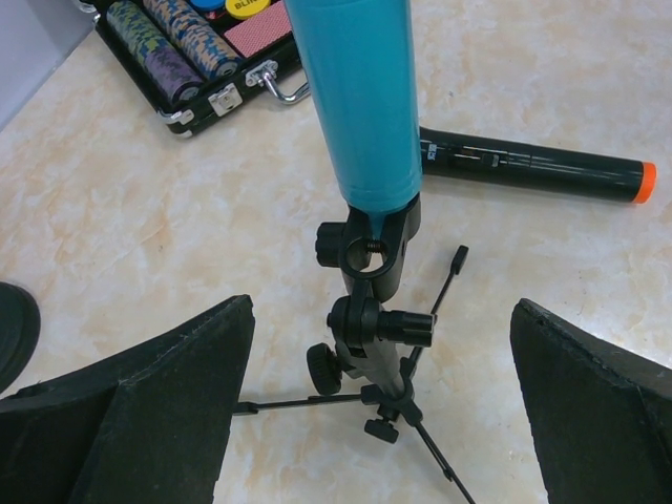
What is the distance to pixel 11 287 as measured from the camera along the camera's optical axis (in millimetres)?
417

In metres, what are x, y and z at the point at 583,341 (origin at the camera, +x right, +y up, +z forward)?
(0.056, -0.020, 0.098)

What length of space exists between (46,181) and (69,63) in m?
0.17

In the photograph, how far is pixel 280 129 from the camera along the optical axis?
451 mm

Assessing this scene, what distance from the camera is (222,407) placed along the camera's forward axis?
12.6 centimetres

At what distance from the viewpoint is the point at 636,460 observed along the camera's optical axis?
0.232 ft

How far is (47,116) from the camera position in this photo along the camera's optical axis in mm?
526

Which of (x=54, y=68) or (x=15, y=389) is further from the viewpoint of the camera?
(x=54, y=68)

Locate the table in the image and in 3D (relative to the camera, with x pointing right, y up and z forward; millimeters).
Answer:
(575, 252), at (187, 0, 337)

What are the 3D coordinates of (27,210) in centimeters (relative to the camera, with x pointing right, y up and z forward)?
(-29.9, 4.0, 46.7)

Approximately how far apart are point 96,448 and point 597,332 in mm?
326

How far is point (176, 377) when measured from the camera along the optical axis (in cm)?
10.0

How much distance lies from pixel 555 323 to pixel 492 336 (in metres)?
0.22

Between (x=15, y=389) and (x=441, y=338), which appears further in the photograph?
(x=15, y=389)

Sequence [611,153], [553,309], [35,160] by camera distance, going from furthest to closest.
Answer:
[35,160], [611,153], [553,309]

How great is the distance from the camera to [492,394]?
306 millimetres

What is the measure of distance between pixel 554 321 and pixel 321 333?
9.87 inches

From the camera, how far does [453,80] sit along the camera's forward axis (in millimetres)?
436
